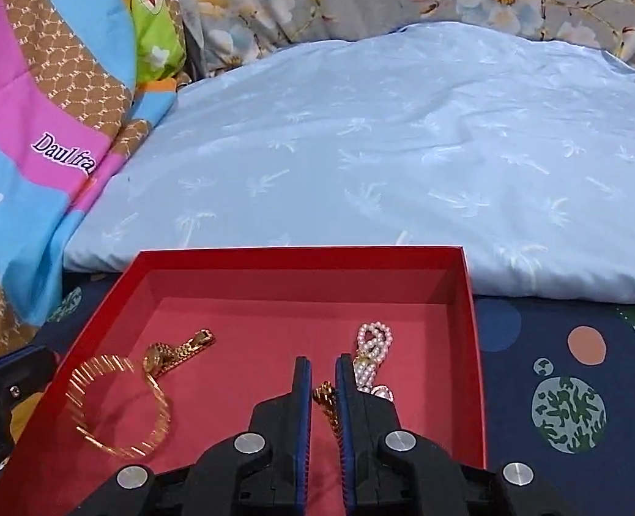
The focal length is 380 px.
Input: Which one is deeper in the image, the spot at pixel (410, 365) or the spot at pixel (150, 269)?
a. the spot at pixel (410, 365) b. the spot at pixel (150, 269)
Output: b.
Input: How far into the scene is the spot at pixel (583, 60), counting from the camera?
a. 101.5 cm b. 64.3 cm
Output: b.
Input: What is the direct line distance between the spot at pixel (423, 78) and the spot at pixel (150, 269)?
a. 56.0 cm b. 31.5 cm c. 99.6 cm
Output: a.
